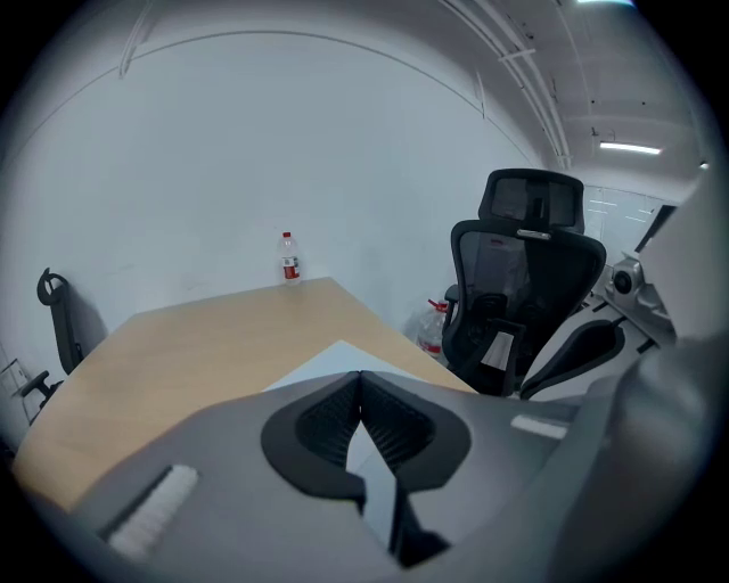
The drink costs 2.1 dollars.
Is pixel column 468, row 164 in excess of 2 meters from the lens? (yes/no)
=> No.
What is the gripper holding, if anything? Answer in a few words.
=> Nothing that can be seen
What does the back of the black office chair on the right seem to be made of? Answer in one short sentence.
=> It seems to be made of black mesh in a plastic frame.
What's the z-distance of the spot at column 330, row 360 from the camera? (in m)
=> 0.311
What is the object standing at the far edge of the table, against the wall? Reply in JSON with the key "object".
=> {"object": "clear bottle with a red cap"}
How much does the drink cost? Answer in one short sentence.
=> The drink costs 2.1 dollars.
